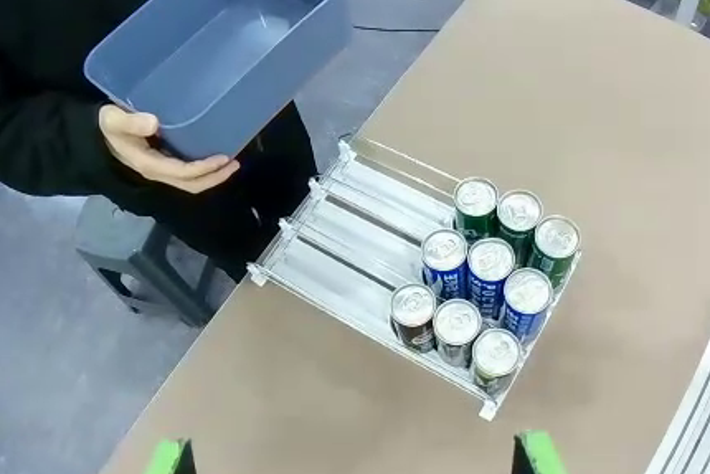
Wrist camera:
Operator: What's the minimum gripper opening that fits around the can located at (458, 319)?
Robot: 0.046m.
